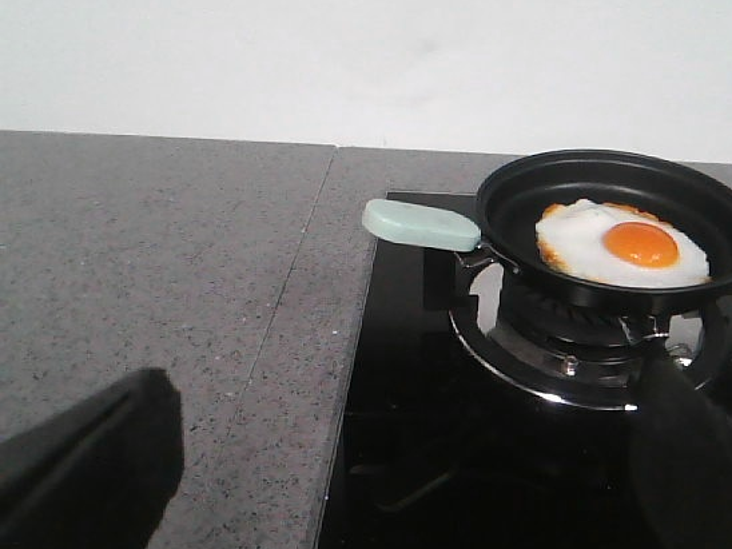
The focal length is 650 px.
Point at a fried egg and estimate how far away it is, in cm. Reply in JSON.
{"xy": [620, 243], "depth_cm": 38.4}
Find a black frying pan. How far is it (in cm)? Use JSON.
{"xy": [723, 221], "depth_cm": 40.6}
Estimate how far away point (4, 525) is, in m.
0.064
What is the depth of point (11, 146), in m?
0.645
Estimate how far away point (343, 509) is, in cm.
31.8
